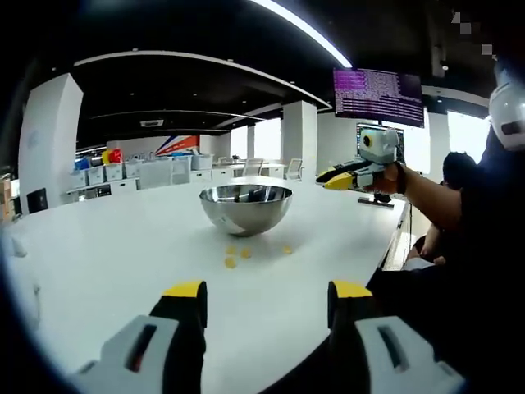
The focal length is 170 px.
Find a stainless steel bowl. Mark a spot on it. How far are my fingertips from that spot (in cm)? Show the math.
Where the fingertips would meet: pixel (265, 267), depth ≈ 12.4 cm
Stainless steel bowl: pixel (243, 209), depth ≈ 28.7 cm
Forward = object depth - fingertip depth = 28.7 - 12.4 = 16.3 cm
Right of the fingertips ≈ -4.0 cm
Down from the fingertips ≈ -3.5 cm
Total distance = sqrt(forward^2 + right^2 + down^2) = sqrt(16.3^2 + (-4.0)^2 + (-3.5)^2) = 17.1 cm
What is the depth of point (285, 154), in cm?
481.7
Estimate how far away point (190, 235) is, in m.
0.357
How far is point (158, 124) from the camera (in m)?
5.138
